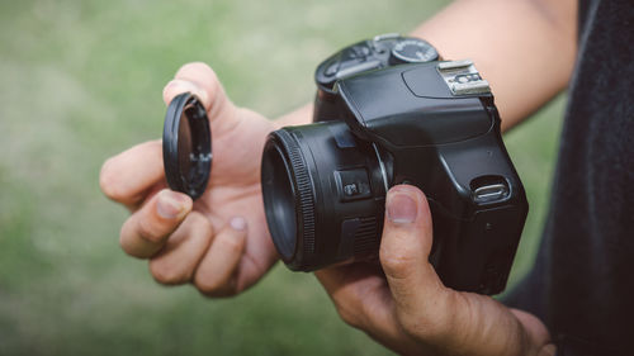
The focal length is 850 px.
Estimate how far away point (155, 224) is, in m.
0.431
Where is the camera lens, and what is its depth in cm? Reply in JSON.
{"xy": [322, 194], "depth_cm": 39.6}
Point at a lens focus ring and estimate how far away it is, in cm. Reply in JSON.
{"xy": [301, 189], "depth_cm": 39.5}
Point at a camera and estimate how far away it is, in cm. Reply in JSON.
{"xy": [393, 151], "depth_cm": 38.4}
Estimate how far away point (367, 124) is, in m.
0.380
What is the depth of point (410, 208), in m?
0.375
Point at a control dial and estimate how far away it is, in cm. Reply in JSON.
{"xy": [412, 52], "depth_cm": 43.4}
